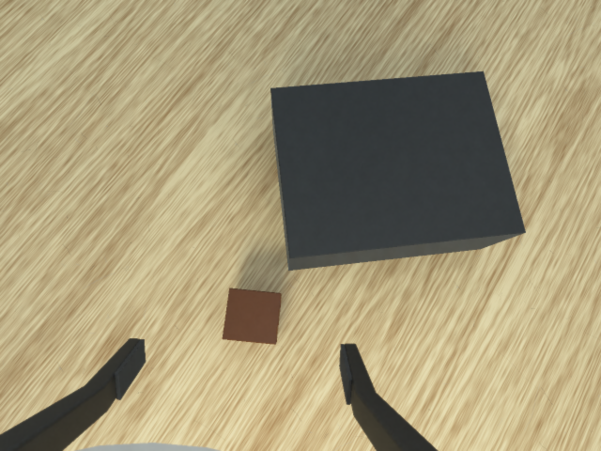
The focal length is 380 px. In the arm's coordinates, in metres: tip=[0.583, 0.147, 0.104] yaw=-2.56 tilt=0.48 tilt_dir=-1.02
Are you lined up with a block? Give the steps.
Block: at (252, 316)
Spot straight below the gripper: (262, 337)
Error right in the image ≈ -0.007 m
Error up in the image ≈ 0.014 m
Image right, in the arm's axes = (cos(yaw), sin(yaw)) = (cos(-2.56), sin(-2.56)) = (-0.836, -0.549)
Image up, in the arm's axes = (-sin(yaw), cos(yaw)) = (0.549, -0.836)
Move = error right × image right + error up × image up = -0.007 × (-0.836, -0.549) + 0.014 × (0.549, -0.836) = (0.014, -0.008) m
New position = tip + move = (0.583, 0.147) + (0.014, -0.008) = (0.597, 0.139) m
Length of the move = √(0.014² + (-0.008)²) = 0.016 m
Lined up (within 0.02 m)? 0.016 < 0.02, so yes
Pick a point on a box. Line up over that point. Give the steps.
Box: at (391, 169)
Spot straight below the gripper: (262, 337)
Error right in the image ≈ 0.086 m
Error up in the image ≈ 0.116 m
Image right, in the arm's axes = (cos(yaw), sin(yaw)) = (cos(-2.56), sin(-2.56)) = (-0.836, -0.549)
Image up, in the arm's axes = (-sin(yaw), cos(yaw)) = (0.549, -0.836)
Move = error right × image right + error up × image up = 0.086 × (-0.836, -0.549) + 0.116 × (0.549, -0.836) = (-0.008, -0.144) m
New position = tip + move = (0.583, 0.147) + (-0.008, -0.144) = (0.575, 0.003) m
Length of the move = √((-0.008)² + (-0.144)²) = 0.144 m
Lined up to begin with (within 0.02 m)? 0.144 ≥ 0.02, so no
